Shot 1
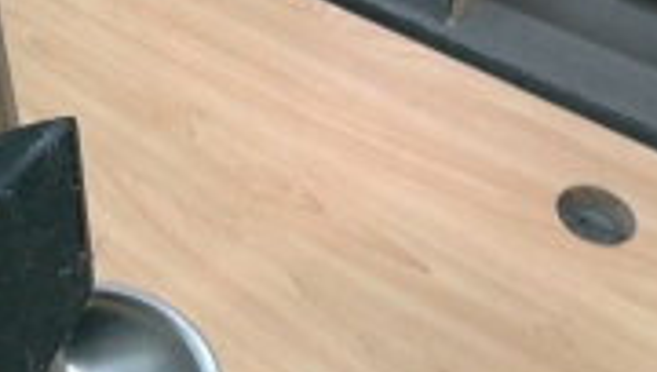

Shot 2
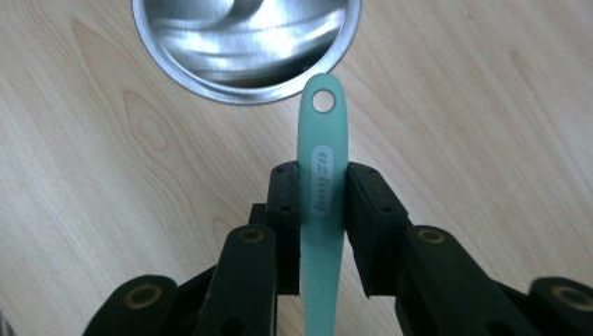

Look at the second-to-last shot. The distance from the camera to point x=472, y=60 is 156.8 cm.
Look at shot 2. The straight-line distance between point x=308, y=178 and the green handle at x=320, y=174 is 0.5 cm.
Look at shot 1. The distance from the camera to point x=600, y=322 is 42.8 cm.
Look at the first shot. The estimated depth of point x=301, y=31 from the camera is 58.9 cm.
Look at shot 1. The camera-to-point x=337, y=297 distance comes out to 42.4 cm.
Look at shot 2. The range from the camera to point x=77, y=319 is 18.4 cm.
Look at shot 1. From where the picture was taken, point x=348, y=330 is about 41.1 cm away.
